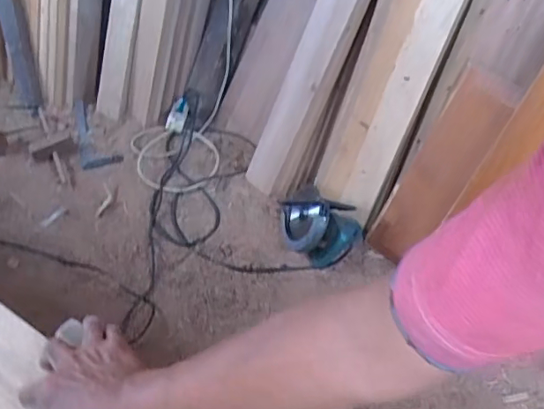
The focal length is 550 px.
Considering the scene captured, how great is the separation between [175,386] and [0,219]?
1281 mm

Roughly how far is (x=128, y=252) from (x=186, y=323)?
261 millimetres

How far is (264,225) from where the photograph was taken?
158.3 centimetres

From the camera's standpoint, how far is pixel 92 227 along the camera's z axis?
4.987 feet

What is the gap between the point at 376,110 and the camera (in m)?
1.499

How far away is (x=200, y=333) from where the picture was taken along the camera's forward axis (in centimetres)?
141.0

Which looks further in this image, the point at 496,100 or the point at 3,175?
the point at 3,175

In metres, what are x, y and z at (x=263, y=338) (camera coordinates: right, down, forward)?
(-0.007, 0.100, 0.411)

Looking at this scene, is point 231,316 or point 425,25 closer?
point 425,25

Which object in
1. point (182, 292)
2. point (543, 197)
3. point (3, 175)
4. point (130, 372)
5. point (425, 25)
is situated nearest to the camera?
point (543, 197)

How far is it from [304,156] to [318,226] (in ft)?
0.881

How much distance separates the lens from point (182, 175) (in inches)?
64.83

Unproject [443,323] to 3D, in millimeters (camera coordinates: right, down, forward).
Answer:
(97, 67, 309)

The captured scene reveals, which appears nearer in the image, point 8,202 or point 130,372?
point 130,372

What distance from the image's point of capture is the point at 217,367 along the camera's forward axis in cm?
42.7

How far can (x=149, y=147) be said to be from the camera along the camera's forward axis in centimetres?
167.7

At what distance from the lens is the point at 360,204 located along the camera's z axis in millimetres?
1563

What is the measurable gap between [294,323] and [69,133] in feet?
4.827

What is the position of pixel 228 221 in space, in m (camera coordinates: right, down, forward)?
(-0.123, 0.050, 1.567)

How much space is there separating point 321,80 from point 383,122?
0.207 metres

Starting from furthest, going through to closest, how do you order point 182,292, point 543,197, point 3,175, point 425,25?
point 3,175 → point 182,292 → point 425,25 → point 543,197

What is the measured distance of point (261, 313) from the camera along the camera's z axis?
145.5 cm

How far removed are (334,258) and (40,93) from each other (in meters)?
1.056
